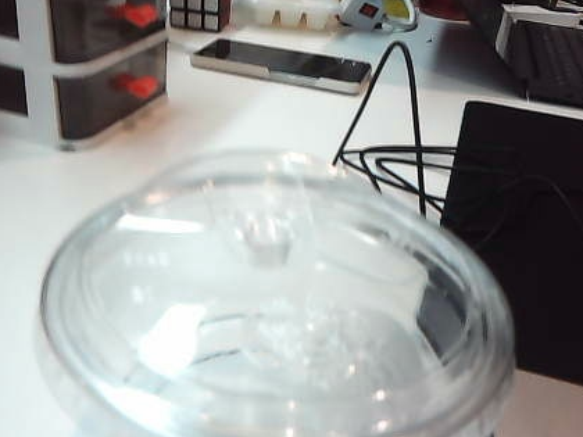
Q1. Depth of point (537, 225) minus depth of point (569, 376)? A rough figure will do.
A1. 11 cm more distance.

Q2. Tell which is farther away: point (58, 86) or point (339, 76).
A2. Point (339, 76), I'd say.

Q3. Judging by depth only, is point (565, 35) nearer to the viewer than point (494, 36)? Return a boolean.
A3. false

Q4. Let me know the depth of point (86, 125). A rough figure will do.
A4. That's 41 cm.

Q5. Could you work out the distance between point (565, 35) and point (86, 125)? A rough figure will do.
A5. It's about 62 cm.

